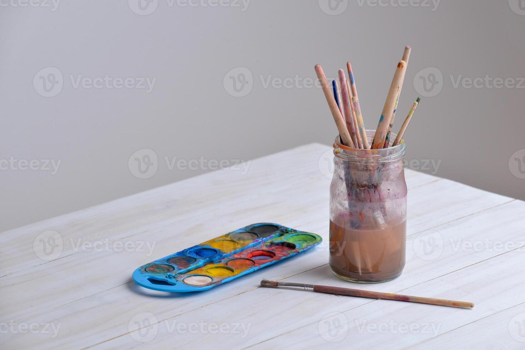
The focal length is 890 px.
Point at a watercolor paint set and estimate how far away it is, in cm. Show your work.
Position in the image: (224, 259)
Opposite edges: (137, 282), (320, 236)
Apparent size = sqrt((320 - 137)^2 + (282 - 236)^2) = 189 px
True size ≈ 18.1 cm
Depth = focal length * true size / apparent size = 890 * 18.1 / 189 = 85.2 cm
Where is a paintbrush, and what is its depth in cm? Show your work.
Position in the image: (369, 293)
Opposite edges: (261, 282), (473, 306)
Apparent size = sqrt((473 - 261)^2 + (306 - 282)^2) = 213 px
True size ≈ 18.8 cm
Depth = focal length * true size / apparent size = 890 * 18.8 / 213 = 78.6 cm
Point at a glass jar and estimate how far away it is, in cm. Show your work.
Position in the image: (367, 213)
Opposite edges: (366, 282), (368, 130)
Apparent size = sqrt((368 - 366)^2 + (282 - 130)^2) = 152 px
True size ≈ 13.5 cm
Depth = focal length * true size / apparent size = 890 * 13.5 / 152 = 79.0 cm
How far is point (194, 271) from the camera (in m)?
0.831
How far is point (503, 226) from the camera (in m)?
0.908
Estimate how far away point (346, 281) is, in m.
0.807
